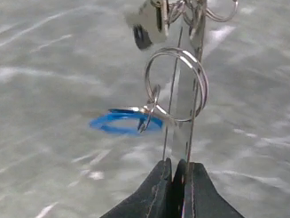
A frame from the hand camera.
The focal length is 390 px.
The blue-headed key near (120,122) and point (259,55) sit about 13.6 centimetres from each other.
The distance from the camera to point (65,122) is 33.2 centimetres.
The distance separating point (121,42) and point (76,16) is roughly 4.8 centimetres.
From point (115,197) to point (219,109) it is 11.2 centimetres.
